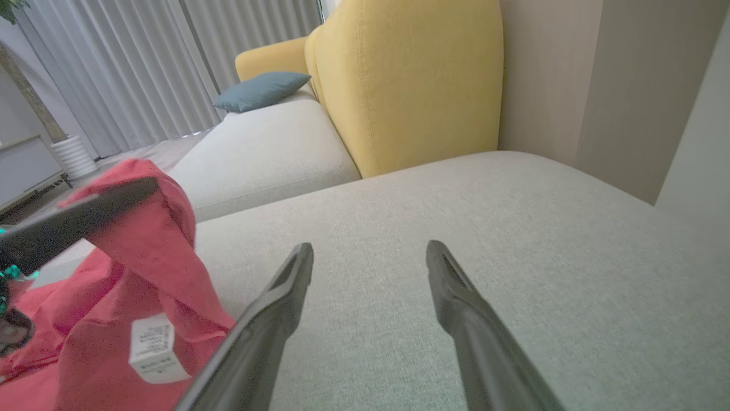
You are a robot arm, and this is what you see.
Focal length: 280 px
Is the mustard-yellow upholstered backrest near <411, 80> nearer to the camera than the teal-blue soft pillow near <259, 89>, or the other way round?
mustard-yellow upholstered backrest

From where the camera is, is the surface at <179, 77> the more distant one compared to the surface at <181, 291>? Write 1 for yes and 0 for no.
1

What depth does the camera see the surface at <615, 30> at in centimeters? A rough figure will do. Digits only.
37

Depth estimate for the surface at <664, 319>, please. (in centimeters) A rough figure will do. Digits only.
19

Estimate how far the surface at <179, 77> lies from the teal-blue soft pillow near <259, 89> in the physical scene. (in centimeters) A rough figure will do. Digits only.
232

Quick one: how much further out is the surface at <506, 62> than the surface at <641, 97> in centimeters? A rough figure will do. Digits only.
11

Distance of the surface at <170, 137> from the lens in centimeters? A rough figure will do. Digits only.
336

What's the 3D distance the mustard-yellow upholstered backrest near <411, 80> to the surface at <170, 137> in centimeters? A rough figure will do. Digits only.
385

